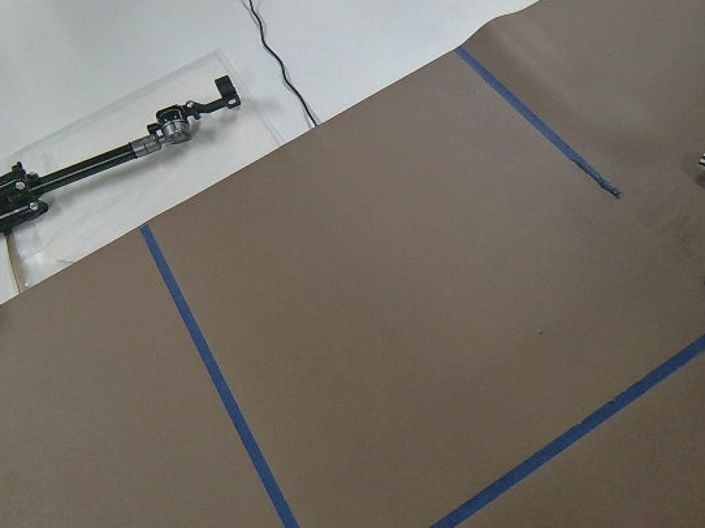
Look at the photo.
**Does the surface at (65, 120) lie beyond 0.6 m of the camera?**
yes

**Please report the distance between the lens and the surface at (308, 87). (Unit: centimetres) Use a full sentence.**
From where the picture was taken, the surface at (308, 87) is about 83.3 cm away.

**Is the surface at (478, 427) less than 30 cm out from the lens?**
no

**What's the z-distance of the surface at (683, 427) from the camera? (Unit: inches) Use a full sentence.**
The depth of the surface at (683, 427) is 18.6 in.

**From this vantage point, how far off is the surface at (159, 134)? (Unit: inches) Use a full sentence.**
The surface at (159, 134) sits 30.9 in from the camera.

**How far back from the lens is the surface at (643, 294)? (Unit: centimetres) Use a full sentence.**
The estimated depth of the surface at (643, 294) from the camera is 52.5 cm.

